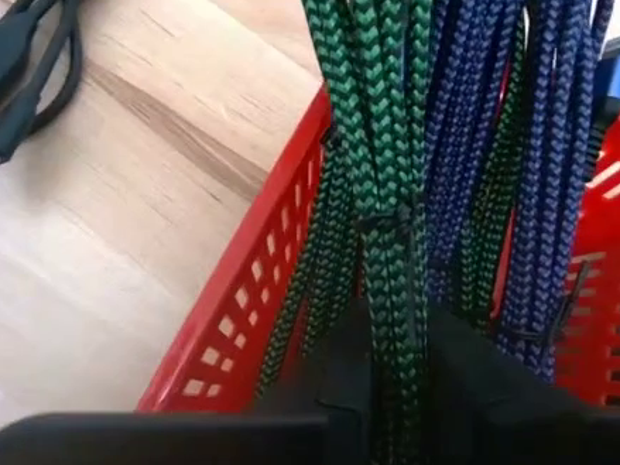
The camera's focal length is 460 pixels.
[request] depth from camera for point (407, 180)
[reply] 7.7 cm
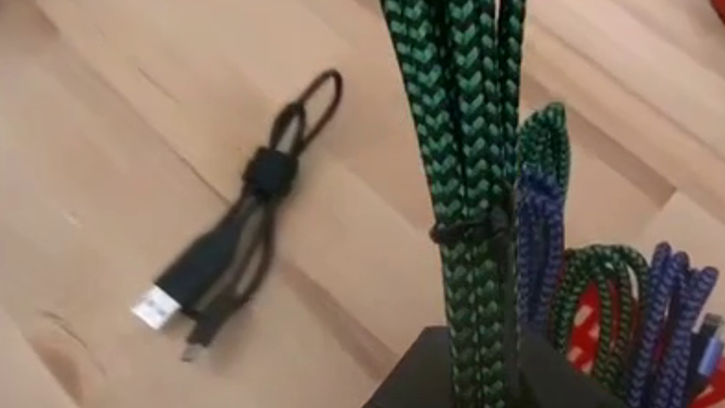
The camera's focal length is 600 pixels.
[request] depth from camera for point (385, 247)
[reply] 24.3 cm
